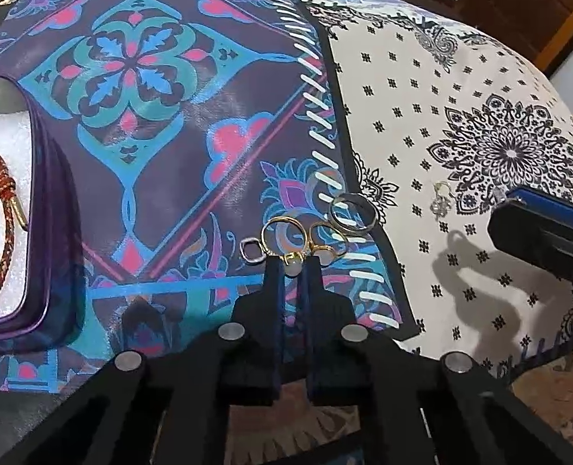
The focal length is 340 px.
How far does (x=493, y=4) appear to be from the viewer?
1.261 metres

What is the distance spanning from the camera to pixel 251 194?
0.135 metres

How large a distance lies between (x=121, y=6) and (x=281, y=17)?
0.310 ft

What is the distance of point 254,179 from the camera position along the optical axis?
0.138 metres

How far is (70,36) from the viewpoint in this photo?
123 mm

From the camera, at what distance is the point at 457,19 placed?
1536 millimetres

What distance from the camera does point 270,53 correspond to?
149mm

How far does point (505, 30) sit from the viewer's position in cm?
126.2

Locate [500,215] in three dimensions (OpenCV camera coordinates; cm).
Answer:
(7.4, -0.4, 9.9)

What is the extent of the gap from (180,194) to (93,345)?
0.215ft

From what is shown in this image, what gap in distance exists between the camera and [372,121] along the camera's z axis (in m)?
0.170

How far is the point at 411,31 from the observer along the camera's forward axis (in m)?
0.202

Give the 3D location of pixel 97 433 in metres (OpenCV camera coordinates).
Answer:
(-0.036, 0.040, 0.048)

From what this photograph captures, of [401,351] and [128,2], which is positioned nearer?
[401,351]

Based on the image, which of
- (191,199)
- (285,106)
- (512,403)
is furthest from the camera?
(285,106)

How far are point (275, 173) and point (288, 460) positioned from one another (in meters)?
0.114

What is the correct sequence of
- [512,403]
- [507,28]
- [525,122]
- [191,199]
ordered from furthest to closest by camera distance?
[507,28], [525,122], [191,199], [512,403]

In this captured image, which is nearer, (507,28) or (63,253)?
(63,253)

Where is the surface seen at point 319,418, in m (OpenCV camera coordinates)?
(0.011, 0.065, 0.103)

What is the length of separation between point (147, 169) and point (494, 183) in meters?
0.181

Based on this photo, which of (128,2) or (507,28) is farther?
(507,28)

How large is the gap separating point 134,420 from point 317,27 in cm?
20.0

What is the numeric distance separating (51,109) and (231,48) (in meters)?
0.092
